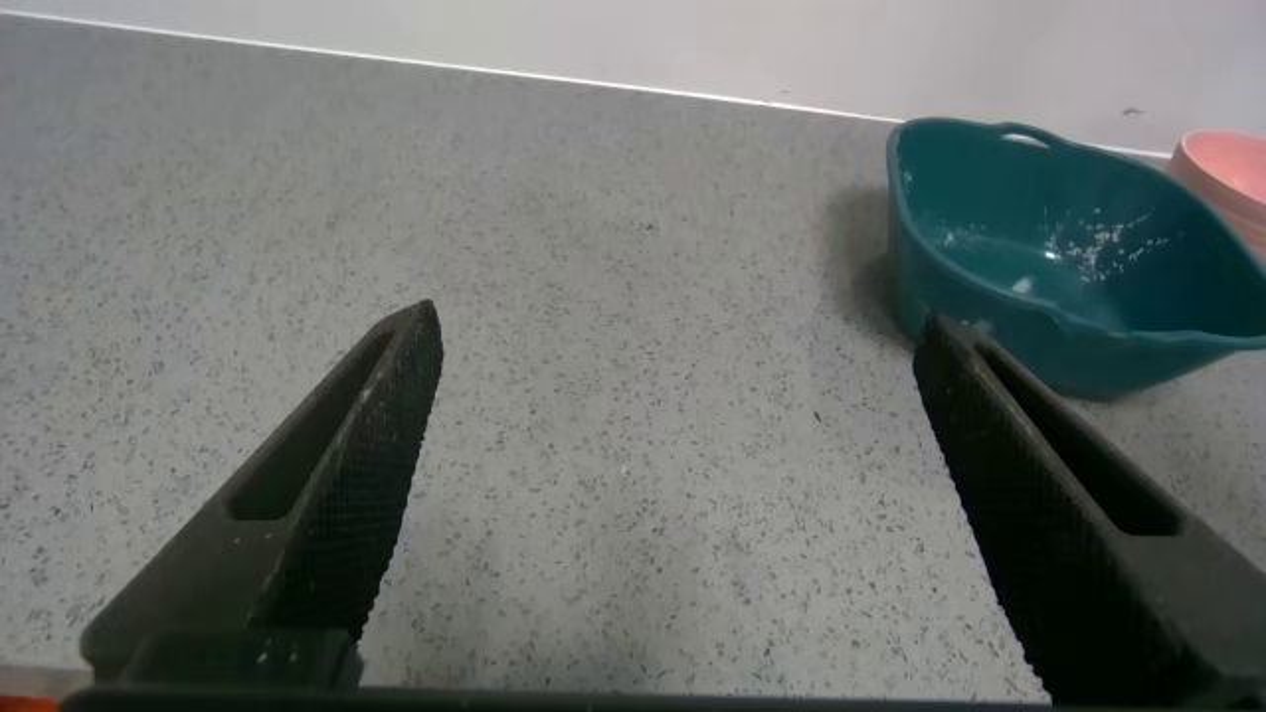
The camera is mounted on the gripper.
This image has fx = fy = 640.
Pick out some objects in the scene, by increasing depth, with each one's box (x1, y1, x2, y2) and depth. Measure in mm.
1. teal plastic tub: [886, 119, 1266, 400]; 444 mm
2. pink plastic bowl: [1169, 131, 1266, 261]; 531 mm

